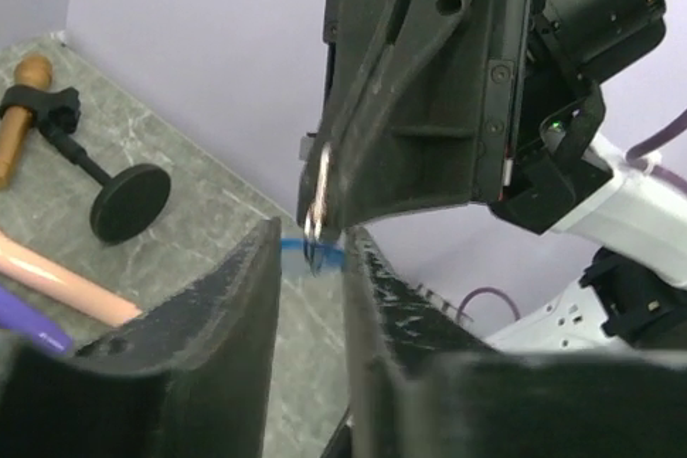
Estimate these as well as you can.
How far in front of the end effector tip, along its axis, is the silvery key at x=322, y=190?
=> About 0.2 inches
